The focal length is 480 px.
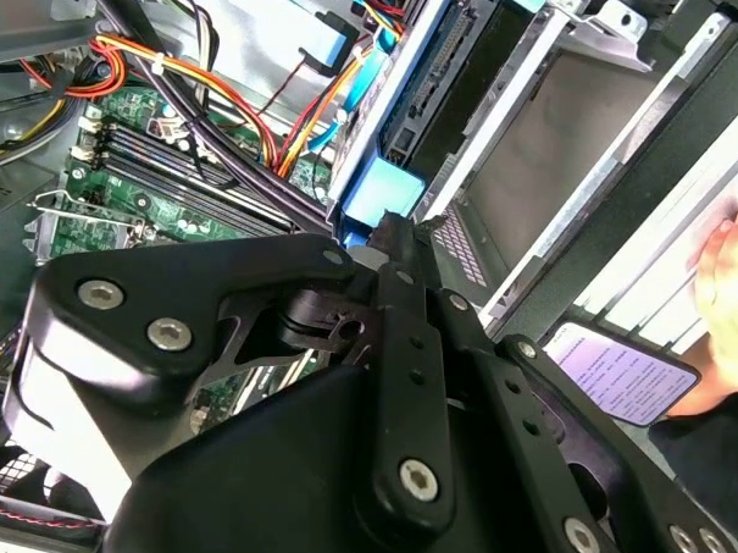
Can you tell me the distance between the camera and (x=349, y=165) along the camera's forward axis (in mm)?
193

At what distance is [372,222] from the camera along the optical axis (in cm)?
19.3

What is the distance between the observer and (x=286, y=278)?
99mm

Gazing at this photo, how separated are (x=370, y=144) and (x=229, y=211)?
0.178 metres

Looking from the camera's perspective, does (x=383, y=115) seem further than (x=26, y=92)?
No

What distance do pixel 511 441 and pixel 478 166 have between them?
0.282 metres

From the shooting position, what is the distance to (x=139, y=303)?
74mm

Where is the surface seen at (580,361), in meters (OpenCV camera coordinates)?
(0.185, 0.075, 0.423)

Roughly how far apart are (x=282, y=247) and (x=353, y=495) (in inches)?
2.25

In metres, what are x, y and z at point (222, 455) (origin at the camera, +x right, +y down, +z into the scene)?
(-0.019, 0.023, 0.062)

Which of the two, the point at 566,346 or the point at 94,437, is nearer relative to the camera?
the point at 94,437

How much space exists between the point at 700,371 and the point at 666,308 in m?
0.083

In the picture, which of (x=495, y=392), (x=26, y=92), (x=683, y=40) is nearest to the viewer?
(x=495, y=392)

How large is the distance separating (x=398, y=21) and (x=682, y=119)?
11.5 centimetres

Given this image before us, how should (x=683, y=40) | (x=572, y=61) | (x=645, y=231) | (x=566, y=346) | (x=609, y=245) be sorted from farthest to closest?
1. (x=566, y=346)
2. (x=645, y=231)
3. (x=572, y=61)
4. (x=609, y=245)
5. (x=683, y=40)

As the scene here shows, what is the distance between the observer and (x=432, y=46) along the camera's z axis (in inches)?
6.68

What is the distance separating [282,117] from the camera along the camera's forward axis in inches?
12.71

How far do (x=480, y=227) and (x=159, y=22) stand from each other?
9.16 inches

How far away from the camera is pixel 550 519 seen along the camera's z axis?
6.7cm

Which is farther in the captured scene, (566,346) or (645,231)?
(566,346)

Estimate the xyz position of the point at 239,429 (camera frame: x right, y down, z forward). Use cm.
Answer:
(-1.8, 2.1, 6.7)

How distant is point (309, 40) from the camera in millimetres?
299

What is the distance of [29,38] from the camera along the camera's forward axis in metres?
0.214
